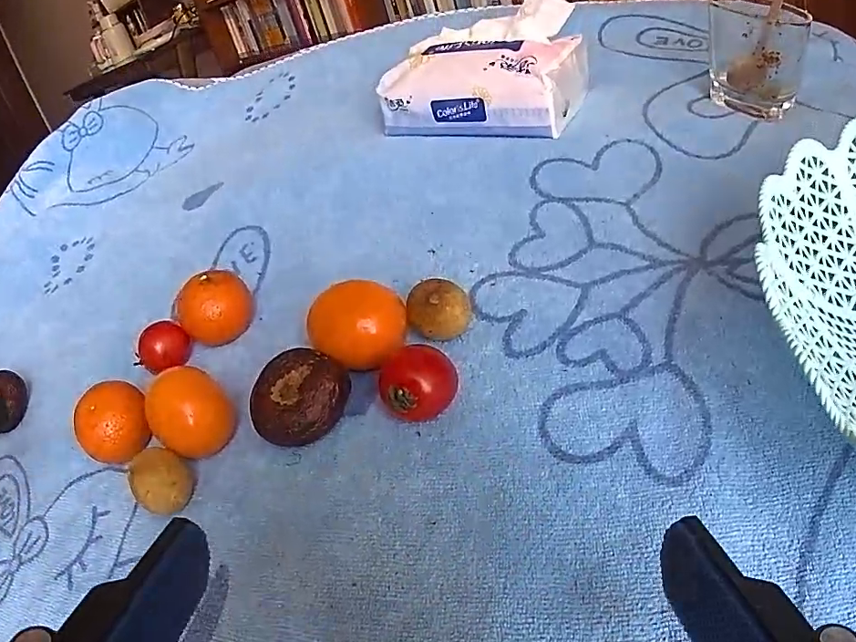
Would the tissue pack overhang the gripper less than the tomato near x=417, y=380 does?
Options: no | yes
no
If a gripper carried one of them right in front of its camera, which would leave more of the scene visible, the tissue pack or the tomato near x=417, y=380?
Options: the tissue pack | the tomato
the tomato
